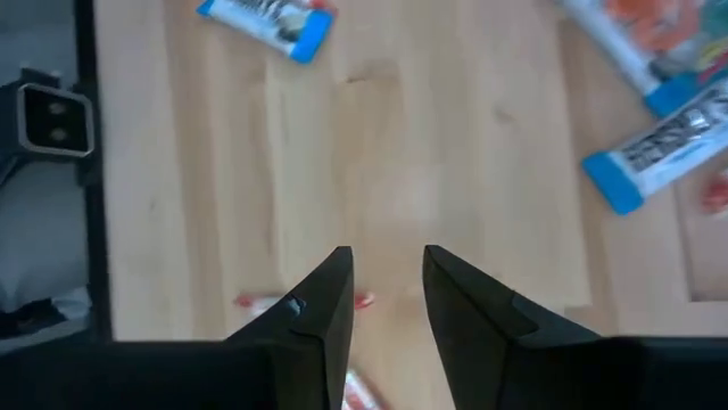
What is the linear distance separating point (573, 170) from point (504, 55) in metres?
0.074

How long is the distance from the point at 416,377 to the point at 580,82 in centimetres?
18.6

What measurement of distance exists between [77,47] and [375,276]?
0.939 ft

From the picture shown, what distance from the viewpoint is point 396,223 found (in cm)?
22.0

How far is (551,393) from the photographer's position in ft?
0.166

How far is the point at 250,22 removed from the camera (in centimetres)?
23.5

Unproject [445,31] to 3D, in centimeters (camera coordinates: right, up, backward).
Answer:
(4.8, 9.9, -21.6)

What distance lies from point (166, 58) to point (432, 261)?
0.261 m

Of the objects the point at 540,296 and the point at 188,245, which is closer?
the point at 540,296

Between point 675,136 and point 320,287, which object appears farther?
point 675,136

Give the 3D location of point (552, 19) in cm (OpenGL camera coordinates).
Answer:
(10.3, 9.9, -20.1)

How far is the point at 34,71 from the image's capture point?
25.8 cm

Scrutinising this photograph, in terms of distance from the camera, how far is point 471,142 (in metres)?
0.210

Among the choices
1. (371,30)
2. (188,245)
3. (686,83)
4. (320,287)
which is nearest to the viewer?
(320,287)

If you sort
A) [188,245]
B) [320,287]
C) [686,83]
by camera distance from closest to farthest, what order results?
[320,287] < [686,83] < [188,245]

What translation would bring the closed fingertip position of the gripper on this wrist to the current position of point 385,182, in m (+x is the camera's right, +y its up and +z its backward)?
(0.003, 0.030, -0.113)

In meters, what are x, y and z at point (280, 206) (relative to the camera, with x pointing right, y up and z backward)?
(-0.053, -0.003, -0.240)

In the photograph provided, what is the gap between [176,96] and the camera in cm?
26.3

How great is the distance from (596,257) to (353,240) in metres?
0.132

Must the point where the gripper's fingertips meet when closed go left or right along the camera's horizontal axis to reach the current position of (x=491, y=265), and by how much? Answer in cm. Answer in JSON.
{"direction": "right", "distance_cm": 6.1}

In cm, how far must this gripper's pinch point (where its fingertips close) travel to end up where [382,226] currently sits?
11.3

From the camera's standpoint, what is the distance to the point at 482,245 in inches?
8.16

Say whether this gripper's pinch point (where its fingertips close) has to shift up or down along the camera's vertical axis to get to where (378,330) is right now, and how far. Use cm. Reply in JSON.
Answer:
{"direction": "down", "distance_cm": 5.8}

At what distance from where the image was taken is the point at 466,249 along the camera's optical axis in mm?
209

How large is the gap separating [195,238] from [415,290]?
0.505ft

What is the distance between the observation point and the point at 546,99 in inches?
7.91
